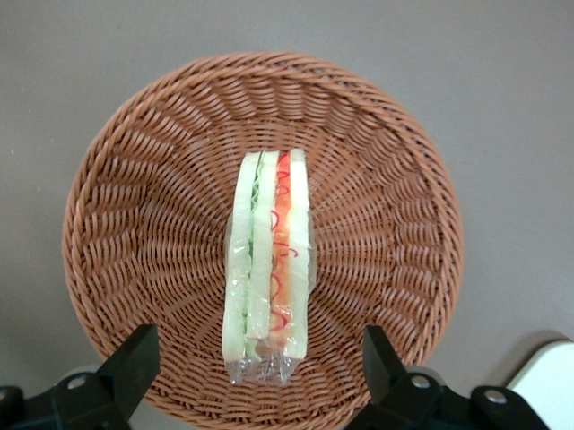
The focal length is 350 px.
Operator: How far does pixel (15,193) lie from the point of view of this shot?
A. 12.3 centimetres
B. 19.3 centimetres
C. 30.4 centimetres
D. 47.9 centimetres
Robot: C.
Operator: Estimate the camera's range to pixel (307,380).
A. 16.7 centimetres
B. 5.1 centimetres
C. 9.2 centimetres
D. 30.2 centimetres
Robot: D.
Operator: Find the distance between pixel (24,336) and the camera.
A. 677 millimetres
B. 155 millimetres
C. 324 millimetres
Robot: C.
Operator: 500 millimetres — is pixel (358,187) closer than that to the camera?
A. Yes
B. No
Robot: A.
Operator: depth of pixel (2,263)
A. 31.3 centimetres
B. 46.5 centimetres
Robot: A.
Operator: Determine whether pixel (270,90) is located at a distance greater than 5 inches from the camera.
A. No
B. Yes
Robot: B.
